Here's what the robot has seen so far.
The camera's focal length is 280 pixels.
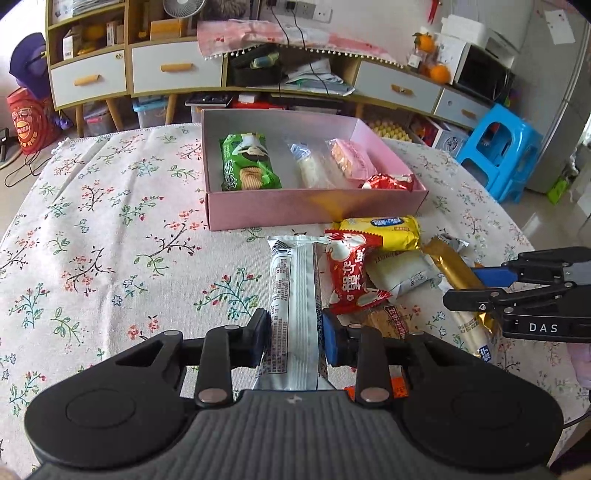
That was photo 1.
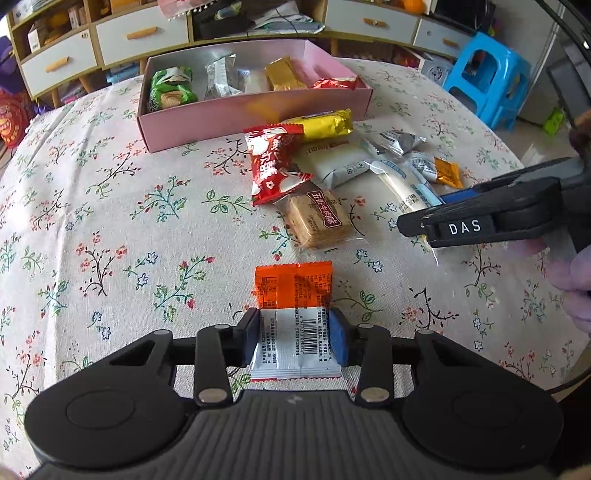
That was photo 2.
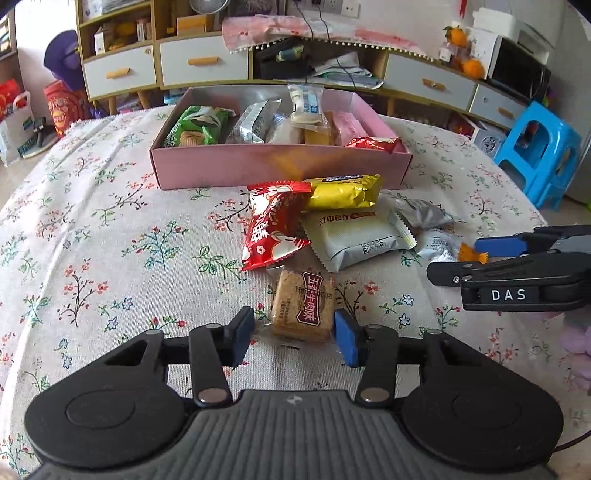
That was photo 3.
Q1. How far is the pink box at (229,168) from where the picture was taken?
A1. 236 mm

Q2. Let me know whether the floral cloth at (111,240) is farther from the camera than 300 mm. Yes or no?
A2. no

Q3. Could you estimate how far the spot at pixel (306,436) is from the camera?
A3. 47 mm

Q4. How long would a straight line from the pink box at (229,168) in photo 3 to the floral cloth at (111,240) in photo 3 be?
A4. 123 mm

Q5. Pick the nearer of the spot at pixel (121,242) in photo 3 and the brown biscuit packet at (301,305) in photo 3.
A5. the brown biscuit packet at (301,305) in photo 3

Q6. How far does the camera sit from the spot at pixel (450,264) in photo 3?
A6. 178 mm

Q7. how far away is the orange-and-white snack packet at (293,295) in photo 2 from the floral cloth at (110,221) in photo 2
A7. 168 mm

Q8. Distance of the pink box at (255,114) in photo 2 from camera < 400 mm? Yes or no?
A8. yes

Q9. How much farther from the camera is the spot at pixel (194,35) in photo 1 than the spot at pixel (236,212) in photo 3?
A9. 529 mm

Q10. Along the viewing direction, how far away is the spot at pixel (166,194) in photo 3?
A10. 239 mm

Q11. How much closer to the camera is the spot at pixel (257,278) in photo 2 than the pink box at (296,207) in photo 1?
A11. 99 mm

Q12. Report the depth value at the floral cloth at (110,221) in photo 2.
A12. 196 mm

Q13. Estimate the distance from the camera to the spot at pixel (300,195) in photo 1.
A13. 249 mm

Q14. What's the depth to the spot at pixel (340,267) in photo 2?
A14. 194 mm

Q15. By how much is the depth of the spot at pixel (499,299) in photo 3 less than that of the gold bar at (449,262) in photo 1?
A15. 87 mm

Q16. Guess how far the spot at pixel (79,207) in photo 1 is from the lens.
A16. 244 mm

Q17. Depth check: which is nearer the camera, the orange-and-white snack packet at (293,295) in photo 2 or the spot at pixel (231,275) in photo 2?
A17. the orange-and-white snack packet at (293,295) in photo 2

